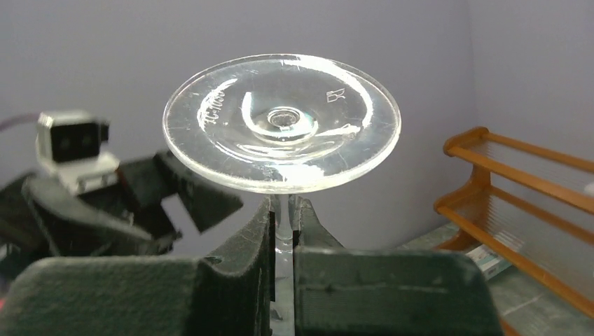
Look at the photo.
(1) Of the point at (405, 295) and the point at (480, 103), which has the smaller depth? Answer in JSON.
Solution: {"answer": "point at (405, 295)"}
(2) What's the camera depth reading for the point at (560, 311)? (in millimetres) Answer in JSON.
Solution: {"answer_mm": 567}
(3) I want to know how far the point at (145, 46) is from the camera. (in millimetres) Answer in JSON.
Solution: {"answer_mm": 543}
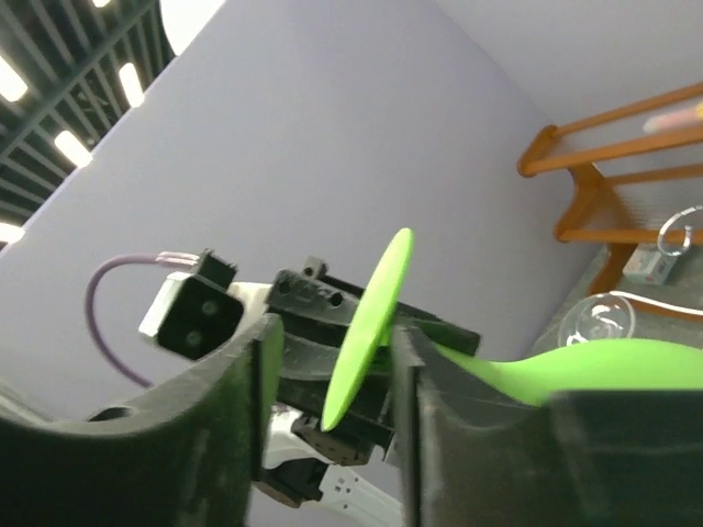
(4) Of the point at (416, 202) and the point at (314, 449), which has the smaller depth? Answer in JSON.
Solution: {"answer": "point at (314, 449)"}
(5) What's the camera depth reading for the point at (58, 228)? (in millimetres) Answer in JSON.
Solution: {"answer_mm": 780}
(6) I want to know how far the point at (174, 365) is from the camera. (in millimetres) Answer in JSON.
Solution: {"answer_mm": 829}
